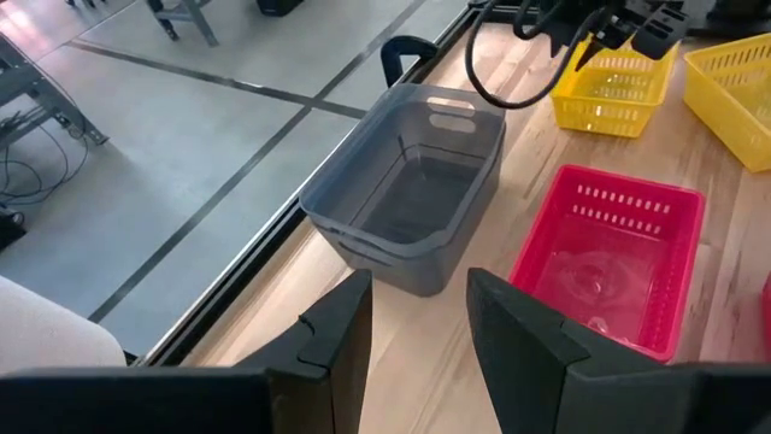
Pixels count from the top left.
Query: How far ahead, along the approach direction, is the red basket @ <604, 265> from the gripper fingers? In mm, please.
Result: 225 millimetres more.
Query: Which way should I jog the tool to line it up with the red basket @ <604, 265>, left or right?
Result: Right for the red basket @ <604, 265>.
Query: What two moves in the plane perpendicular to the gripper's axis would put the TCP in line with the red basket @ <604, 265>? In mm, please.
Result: Move the gripper 187 millimetres to the right and 105 millimetres down.
